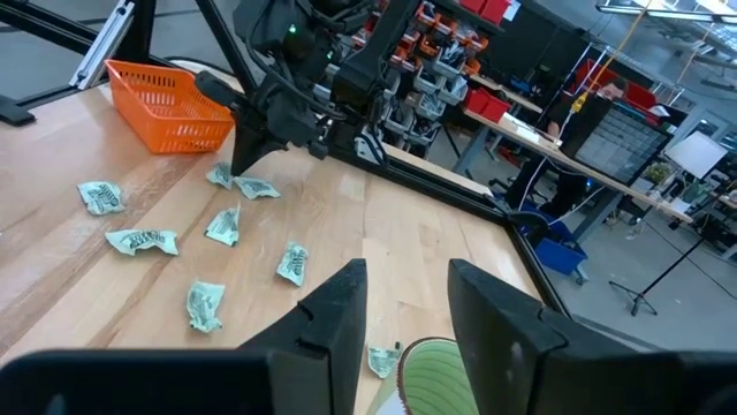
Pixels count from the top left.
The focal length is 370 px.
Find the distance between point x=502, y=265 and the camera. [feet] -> 2.0 ft
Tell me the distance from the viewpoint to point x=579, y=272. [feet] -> 9.3 ft
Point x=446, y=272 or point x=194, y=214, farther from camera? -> Point x=446, y=272
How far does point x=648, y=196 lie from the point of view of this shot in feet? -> 8.1 ft
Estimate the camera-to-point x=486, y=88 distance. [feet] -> 7.3 ft
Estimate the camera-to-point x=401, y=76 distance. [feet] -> 7.3 ft
